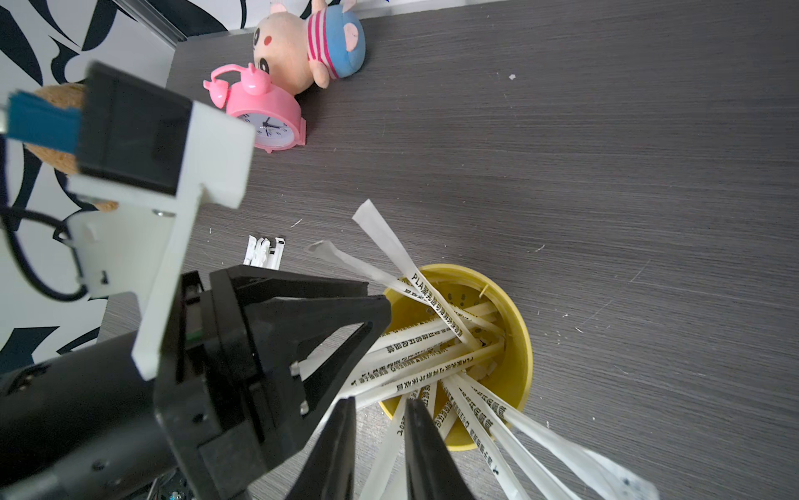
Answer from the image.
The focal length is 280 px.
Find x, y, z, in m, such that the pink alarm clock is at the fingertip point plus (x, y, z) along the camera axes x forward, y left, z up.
(0.275, 0.162, 0.232)
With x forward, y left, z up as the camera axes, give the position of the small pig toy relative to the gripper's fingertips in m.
(0.295, 0.105, 0.311)
